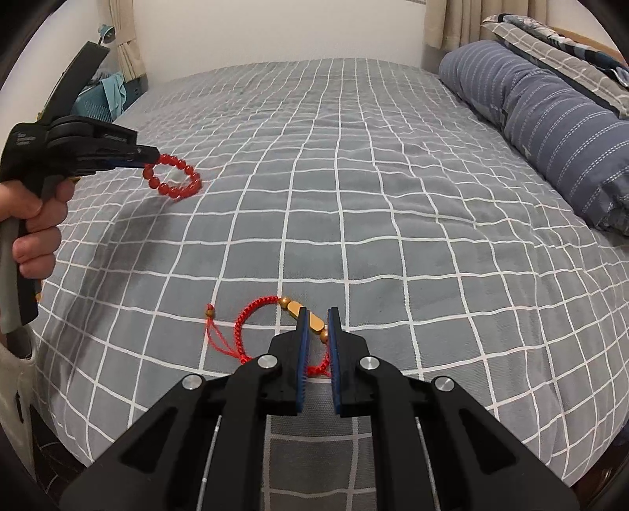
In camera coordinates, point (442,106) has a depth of 56.0 cm.
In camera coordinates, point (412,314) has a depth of 15.8 cm.
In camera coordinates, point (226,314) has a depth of 15.6 cm.
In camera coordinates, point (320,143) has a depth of 33.0 cm.
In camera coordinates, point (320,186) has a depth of 24.6 cm.
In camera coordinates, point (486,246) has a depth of 19.3 cm.
